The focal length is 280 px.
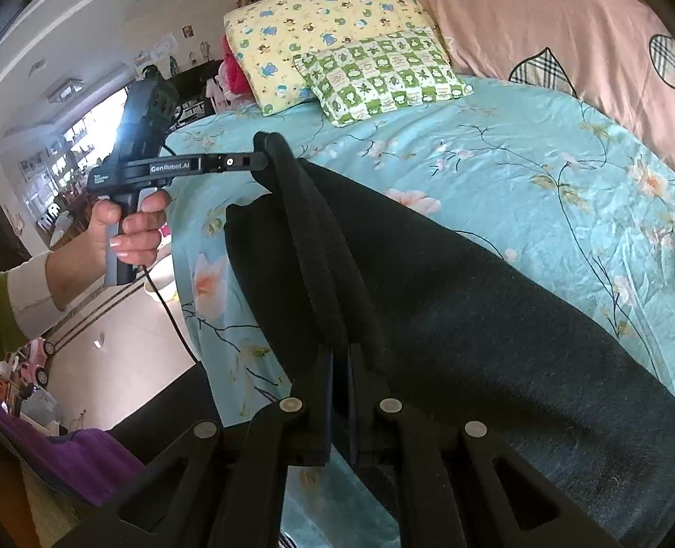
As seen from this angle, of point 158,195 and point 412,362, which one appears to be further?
point 158,195

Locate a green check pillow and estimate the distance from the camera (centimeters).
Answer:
(385, 74), 46.5 centimeters

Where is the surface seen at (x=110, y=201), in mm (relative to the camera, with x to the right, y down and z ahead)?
(-212, -70, 186)

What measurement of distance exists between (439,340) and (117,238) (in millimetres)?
285

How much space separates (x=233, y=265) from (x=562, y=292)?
279 millimetres

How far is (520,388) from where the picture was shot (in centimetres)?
10.4

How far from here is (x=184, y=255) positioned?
31.3 cm

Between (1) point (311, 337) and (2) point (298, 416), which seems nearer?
(2) point (298, 416)

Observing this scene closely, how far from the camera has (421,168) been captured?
308 millimetres

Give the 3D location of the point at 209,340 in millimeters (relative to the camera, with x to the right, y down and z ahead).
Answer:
(-108, 56, 212)

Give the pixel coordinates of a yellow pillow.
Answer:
(313, 33)

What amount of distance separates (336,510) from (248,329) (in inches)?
5.64

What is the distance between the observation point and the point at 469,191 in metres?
0.259

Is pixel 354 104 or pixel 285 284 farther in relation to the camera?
pixel 354 104

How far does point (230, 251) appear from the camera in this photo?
9.86 inches

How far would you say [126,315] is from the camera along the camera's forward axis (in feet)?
4.843

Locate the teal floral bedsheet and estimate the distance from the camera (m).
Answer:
(542,163), 0.266 m

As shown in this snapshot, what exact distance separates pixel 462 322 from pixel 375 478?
0.310ft

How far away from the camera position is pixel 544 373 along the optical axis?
0.103 m

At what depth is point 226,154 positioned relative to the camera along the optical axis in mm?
230
